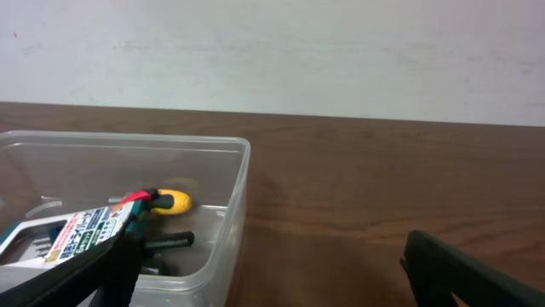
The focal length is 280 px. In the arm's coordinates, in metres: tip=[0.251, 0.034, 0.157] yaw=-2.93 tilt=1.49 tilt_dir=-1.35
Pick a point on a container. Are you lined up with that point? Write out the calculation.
Container: pixel (66, 170)
Going straight down, the gripper lands: below the picture
Gap right in the picture ≈ -0.267 m
Gap up in the picture ≈ 0.227 m
Picture right, in the arm's axes = (cos(yaw), sin(yaw)) = (cos(-2.93), sin(-2.93)) = (-0.978, -0.210)
Picture up, in the arm's axes = (-sin(yaw), cos(yaw)) = (0.210, -0.978)
Move = gap right × picture right + gap up × picture up = -0.267 × (-0.978, -0.210) + 0.227 × (0.210, -0.978) = (0.309, -0.166) m
New position = tip + move = (0.251, 0.034) + (0.309, -0.166) = (0.560, -0.132) m
Length of the move = √(0.309² + (-0.166)²) = 0.351 m
Lined up (within 0.02 m)? 0.351 ≥ 0.02, so no
